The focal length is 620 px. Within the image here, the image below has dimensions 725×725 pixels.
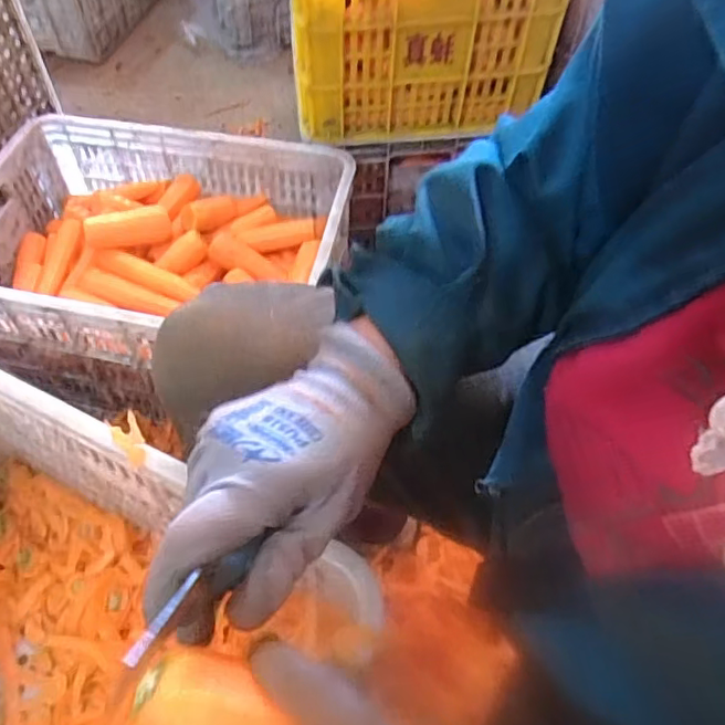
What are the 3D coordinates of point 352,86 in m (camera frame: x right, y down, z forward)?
(-0.015, -0.372, 0.807)

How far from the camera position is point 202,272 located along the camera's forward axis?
0.858 meters

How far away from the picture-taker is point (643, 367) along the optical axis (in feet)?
0.852

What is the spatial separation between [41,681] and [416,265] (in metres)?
0.721

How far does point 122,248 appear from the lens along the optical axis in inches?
34.51

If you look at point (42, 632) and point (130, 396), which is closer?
point (42, 632)

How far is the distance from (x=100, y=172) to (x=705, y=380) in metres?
1.018

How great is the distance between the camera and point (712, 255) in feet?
0.738

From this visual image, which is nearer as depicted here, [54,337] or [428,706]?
[428,706]

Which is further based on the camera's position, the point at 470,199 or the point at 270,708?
the point at 470,199

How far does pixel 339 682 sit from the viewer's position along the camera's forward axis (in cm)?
25.3

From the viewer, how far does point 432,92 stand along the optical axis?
83.9 centimetres

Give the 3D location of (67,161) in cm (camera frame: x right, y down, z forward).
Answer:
(-51.3, -35.1, 100.3)

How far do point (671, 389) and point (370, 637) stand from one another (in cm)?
32.0

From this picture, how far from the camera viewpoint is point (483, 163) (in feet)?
1.069

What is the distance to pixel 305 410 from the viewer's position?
0.281 m

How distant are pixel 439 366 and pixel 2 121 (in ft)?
3.104

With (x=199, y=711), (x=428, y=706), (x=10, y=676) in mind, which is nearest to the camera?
(x=199, y=711)

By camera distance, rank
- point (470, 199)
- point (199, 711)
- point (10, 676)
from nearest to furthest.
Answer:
point (199, 711) < point (470, 199) < point (10, 676)

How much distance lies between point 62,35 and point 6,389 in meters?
1.438

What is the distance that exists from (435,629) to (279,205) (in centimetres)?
62.4

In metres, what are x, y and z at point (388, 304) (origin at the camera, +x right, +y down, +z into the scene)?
(0.012, -0.030, 0.314)

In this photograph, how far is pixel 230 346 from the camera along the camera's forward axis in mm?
412
